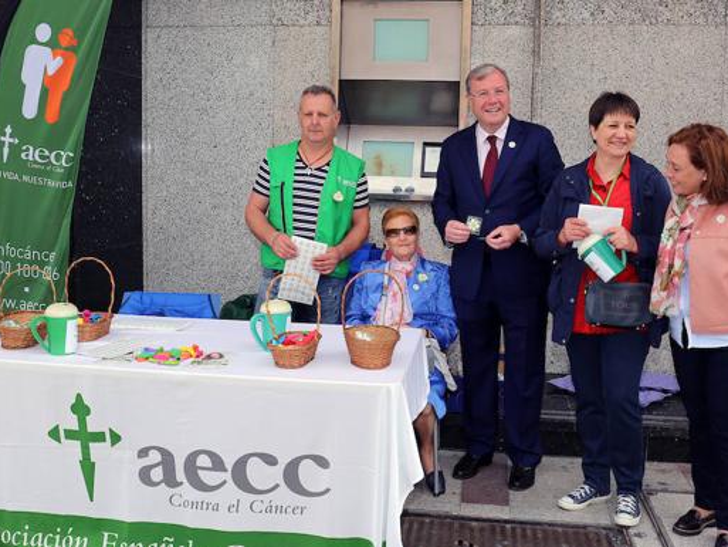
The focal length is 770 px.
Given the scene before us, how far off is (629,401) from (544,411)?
97cm

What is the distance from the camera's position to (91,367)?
2276mm

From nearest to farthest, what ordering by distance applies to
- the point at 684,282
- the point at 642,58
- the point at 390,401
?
the point at 390,401
the point at 684,282
the point at 642,58

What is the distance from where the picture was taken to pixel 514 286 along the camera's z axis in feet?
10.3

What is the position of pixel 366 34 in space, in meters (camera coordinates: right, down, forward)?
(0.02, -1.33, 4.28)

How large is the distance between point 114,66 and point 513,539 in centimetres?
333

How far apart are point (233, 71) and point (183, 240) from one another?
1069 millimetres

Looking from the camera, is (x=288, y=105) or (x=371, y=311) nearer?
(x=371, y=311)

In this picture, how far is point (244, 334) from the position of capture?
2.76 meters

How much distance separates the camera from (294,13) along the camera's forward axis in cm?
451

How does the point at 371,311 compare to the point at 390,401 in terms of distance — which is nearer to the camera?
the point at 390,401

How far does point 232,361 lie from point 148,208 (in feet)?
8.85

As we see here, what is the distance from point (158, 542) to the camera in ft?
7.75

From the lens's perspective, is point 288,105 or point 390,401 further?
point 288,105

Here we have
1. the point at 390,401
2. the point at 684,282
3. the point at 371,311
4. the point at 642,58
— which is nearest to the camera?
the point at 390,401

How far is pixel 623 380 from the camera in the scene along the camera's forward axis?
2.82 meters

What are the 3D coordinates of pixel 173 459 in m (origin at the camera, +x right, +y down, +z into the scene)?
(-0.57, 0.55, 2.31)

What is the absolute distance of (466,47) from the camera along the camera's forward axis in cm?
417

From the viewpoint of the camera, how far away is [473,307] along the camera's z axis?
3231 millimetres

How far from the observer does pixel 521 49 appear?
14.2 feet

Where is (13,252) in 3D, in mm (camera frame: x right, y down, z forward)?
(-1487, -90, 3314)

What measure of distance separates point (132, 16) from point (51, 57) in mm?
1376

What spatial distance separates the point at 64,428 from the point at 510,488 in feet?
6.04
